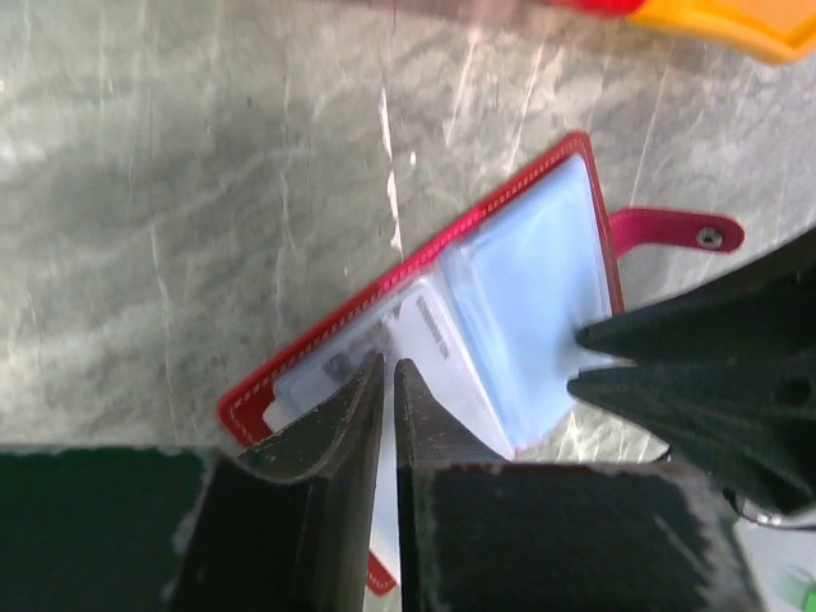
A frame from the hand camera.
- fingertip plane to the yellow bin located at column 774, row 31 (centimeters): 11.4
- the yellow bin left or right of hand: right
